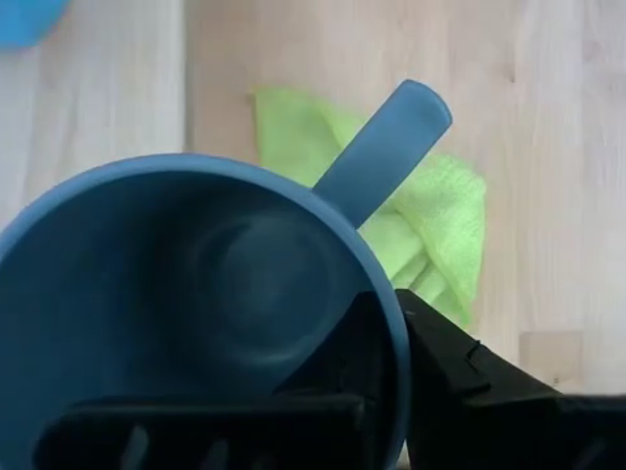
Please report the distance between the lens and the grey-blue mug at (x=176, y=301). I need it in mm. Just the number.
142
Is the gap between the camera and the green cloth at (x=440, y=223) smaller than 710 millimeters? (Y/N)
Y
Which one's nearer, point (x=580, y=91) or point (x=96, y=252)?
point (x=96, y=252)
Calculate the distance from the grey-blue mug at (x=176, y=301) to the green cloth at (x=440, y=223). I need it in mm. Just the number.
195
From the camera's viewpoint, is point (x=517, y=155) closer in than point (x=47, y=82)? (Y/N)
N
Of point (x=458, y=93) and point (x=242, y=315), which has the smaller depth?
point (x=242, y=315)
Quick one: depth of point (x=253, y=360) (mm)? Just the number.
147
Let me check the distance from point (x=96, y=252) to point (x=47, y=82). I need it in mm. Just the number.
126
